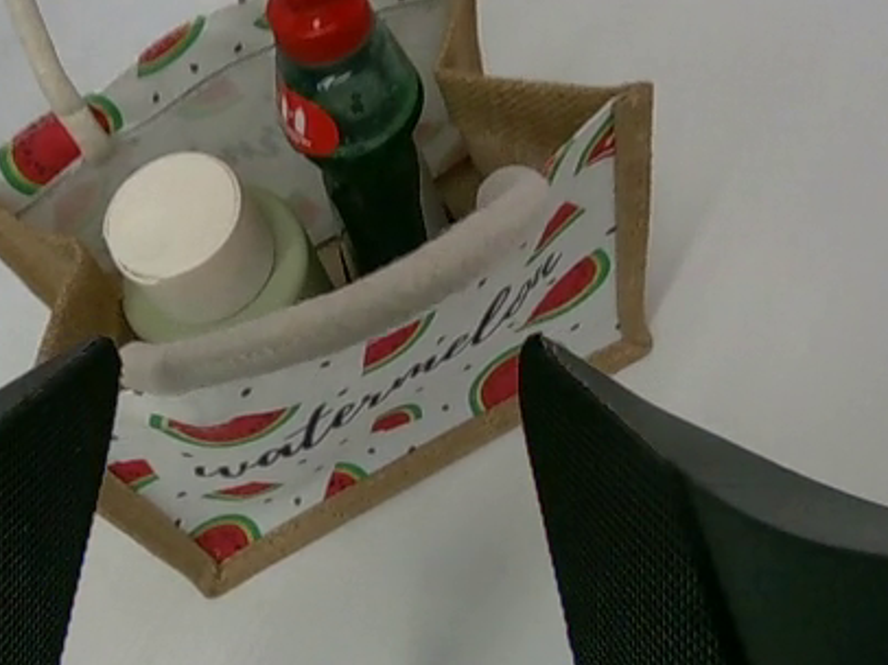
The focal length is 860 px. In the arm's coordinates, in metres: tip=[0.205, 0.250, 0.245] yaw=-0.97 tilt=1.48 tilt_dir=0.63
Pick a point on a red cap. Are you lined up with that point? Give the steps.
Red cap: at (320, 9)
Where the gripper would land if lowered straight down: (479, 610)
Gap right in the picture: about -0.009 m
Gap up in the picture: about 0.126 m
Picture right, in the arm's axes = (cos(yaw), sin(yaw)) = (cos(-0.97), sin(-0.97)) = (0.565, -0.825)
Picture up, in the arm's axes = (-sin(yaw), cos(yaw)) = (0.825, 0.565)
Move = gap right * picture right + gap up * picture up = -0.009 * (0.565, -0.825) + 0.126 * (0.825, 0.565) = (0.099, 0.079) m
New position = tip + move = (0.205, 0.250) + (0.099, 0.079) = (0.304, 0.329) m
Length of the move = sqrt(0.099^2 + 0.079^2) = 0.127 m
Lined up (within 0.02 m)? 0.127 >= 0.02, so no
